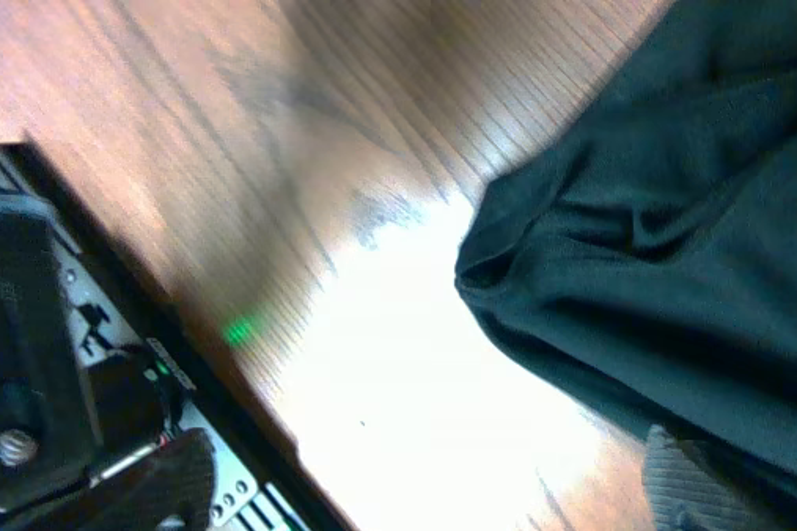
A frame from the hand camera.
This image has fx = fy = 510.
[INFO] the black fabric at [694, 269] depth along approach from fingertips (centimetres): 11.1
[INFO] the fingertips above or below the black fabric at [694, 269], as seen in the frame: below
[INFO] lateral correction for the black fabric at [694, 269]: right
